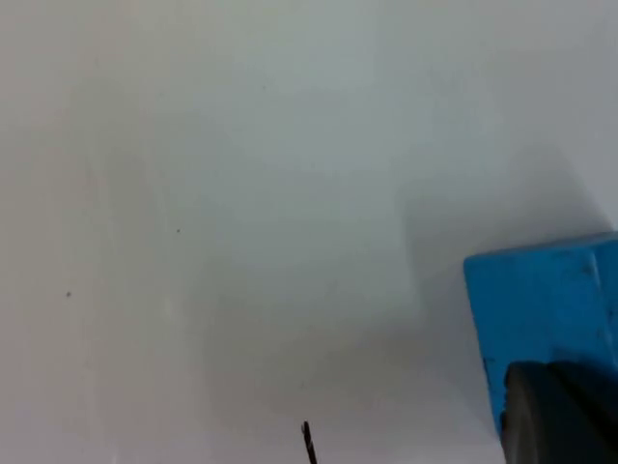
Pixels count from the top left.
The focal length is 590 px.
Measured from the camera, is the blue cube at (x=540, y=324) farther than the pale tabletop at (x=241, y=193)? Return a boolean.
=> false
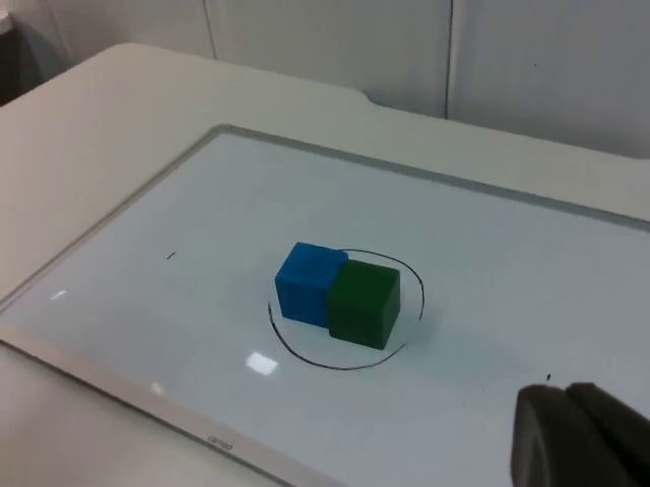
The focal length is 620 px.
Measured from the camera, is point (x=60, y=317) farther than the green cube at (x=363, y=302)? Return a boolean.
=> true
